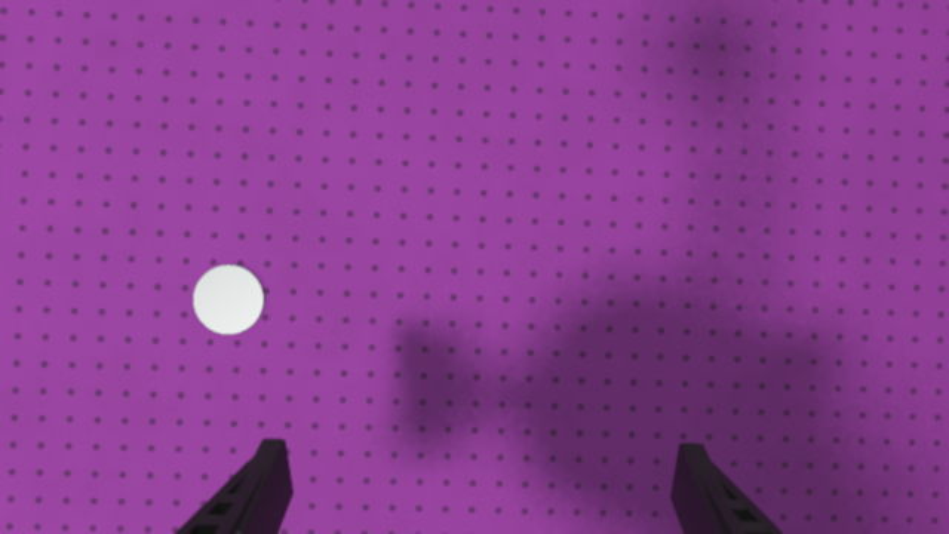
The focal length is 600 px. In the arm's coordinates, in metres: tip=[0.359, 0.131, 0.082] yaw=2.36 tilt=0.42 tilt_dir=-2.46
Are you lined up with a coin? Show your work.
Coin: pixel (229, 298)
Spot straight below the gripper: (471, 397)
Offset right in the picture: about -0.091 m
Offset up in the picture: about 0.038 m
Picture right, in the arm's axes = (cos(yaw), sin(yaw)) = (cos(2.36), sin(2.36)) = (-0.710, 0.704)
Picture up, in the arm's axes = (-sin(yaw), cos(yaw)) = (-0.704, -0.710)
Move = offset right * picture right + offset up * picture up = -0.091 * (-0.710, 0.704) + 0.038 * (-0.704, -0.710) = (0.038, -0.091) m
New position = tip + move = (0.359, 0.131) + (0.038, -0.091) = (0.397, 0.040) m
Distance to move = sqrt(0.038^2 + (-0.091)^2) = 0.099 m
Lined up (within 0.02 m)? 0.099 >= 0.02, so no
